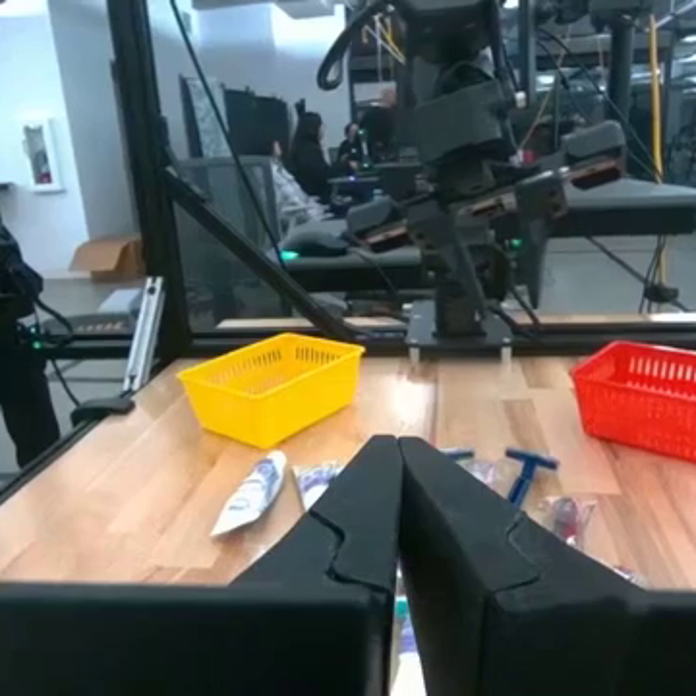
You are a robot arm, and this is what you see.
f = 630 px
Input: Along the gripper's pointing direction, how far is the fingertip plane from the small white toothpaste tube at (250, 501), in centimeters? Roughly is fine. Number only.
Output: 28
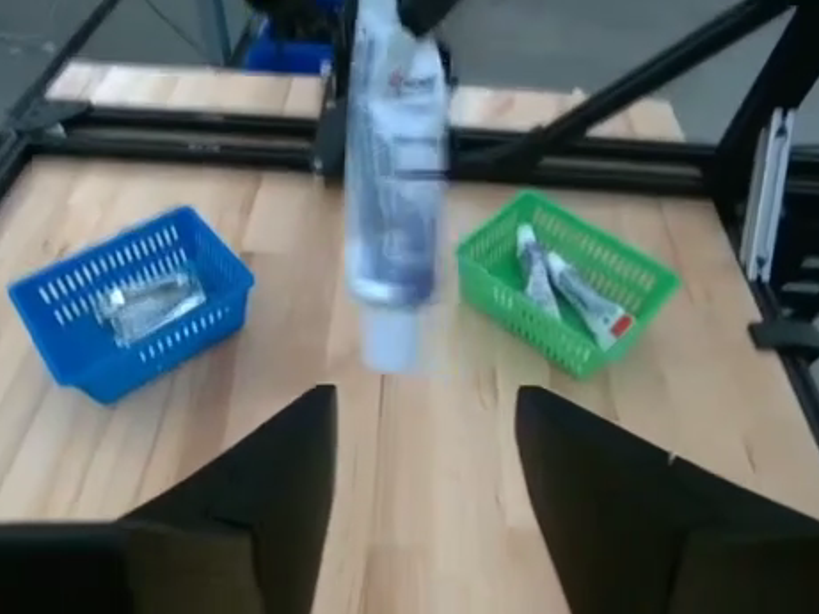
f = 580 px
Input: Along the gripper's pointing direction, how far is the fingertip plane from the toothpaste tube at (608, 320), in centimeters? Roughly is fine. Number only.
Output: 34
